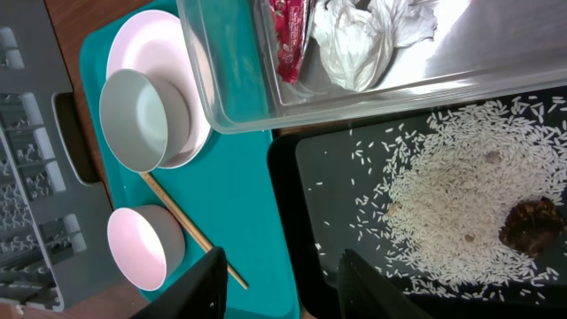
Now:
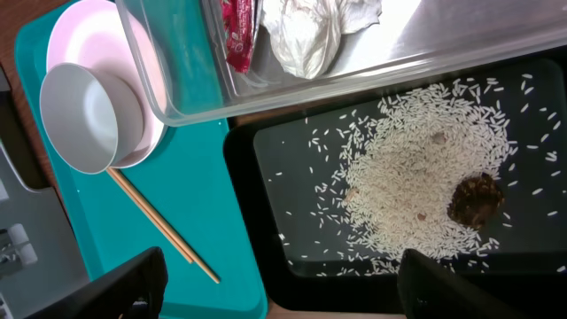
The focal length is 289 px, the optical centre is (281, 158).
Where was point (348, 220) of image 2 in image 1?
[389, 235]
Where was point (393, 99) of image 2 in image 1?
[444, 115]
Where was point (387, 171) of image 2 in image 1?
[434, 188]
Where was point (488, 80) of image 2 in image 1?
[554, 98]
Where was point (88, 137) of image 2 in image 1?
[138, 138]
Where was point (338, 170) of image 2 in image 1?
[381, 184]
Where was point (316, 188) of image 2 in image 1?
[357, 200]
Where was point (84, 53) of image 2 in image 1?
[139, 60]
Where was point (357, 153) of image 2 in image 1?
[402, 168]
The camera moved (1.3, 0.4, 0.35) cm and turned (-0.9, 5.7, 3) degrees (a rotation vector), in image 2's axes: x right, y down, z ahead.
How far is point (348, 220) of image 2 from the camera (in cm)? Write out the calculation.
Same point in image 1: (389, 235)
Lens distortion: small
Corrected for the turn = (389, 235) rotated by (0.9, -5.7, -3) degrees = (361, 223)
Shift in x = 361 - 348 = 13 px
Pixels from centre = 361 - 281 = 80 px
Depth = (focal length * move right - pixels from centre * move ahead) / shift = (289 * 1.3 - 80 * 0.35) / 13 = (375.7 - 28) / 13 = 347.7 / 13 = 26.7 cm
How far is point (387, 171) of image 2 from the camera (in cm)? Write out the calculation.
Same point in image 1: (434, 188)
Lens distortion: small
Corrected for the turn = (434, 188) rotated by (0.9, -5.7, -3) degrees = (400, 175)
Shift in x = 400 - 387 = 13 px
Pixels from centre = 400 - 281 = 119 px
Depth = (focal length * move right - pixels from centre * move ahead) / shift = (289 * 1.3 - 119 * 0.35) / 13 = (375.7 - 41.65) / 13 = 334.05 / 13 = 25.7 cm
